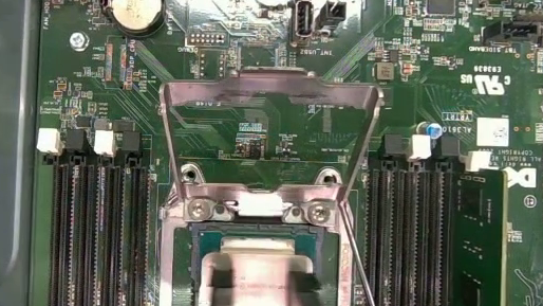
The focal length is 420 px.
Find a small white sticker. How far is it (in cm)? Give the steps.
Position in the image: (491, 128)
Opposite edges: (476, 132), (508, 132)
Size in the image = 508 − 476 = 32 px
Actual size ≈ 1.3 cm
Depth = focal length × actual size / size in the image = 420 × 1.3 / 32 = 17.1 cm
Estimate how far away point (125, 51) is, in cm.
17.1
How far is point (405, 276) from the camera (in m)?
0.166
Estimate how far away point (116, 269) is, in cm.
16.7
